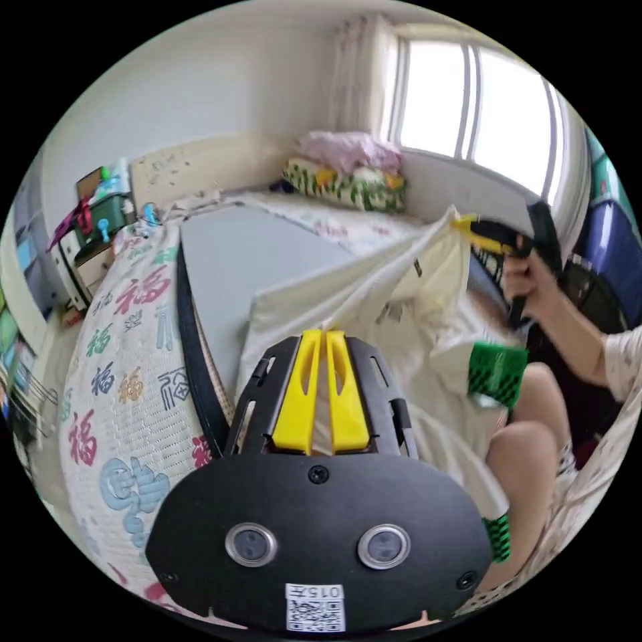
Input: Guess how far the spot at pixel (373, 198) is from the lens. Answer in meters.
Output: 1.76 metres
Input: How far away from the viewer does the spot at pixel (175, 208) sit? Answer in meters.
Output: 1.54 metres
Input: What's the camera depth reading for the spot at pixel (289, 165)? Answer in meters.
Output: 2.13 metres
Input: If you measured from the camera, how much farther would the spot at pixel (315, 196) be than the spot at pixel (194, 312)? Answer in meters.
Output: 1.50 metres
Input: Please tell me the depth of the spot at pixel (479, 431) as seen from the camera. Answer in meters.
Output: 0.32 metres
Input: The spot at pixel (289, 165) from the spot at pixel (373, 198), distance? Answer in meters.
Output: 1.47 metres
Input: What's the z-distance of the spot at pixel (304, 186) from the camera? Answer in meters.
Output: 2.10 metres
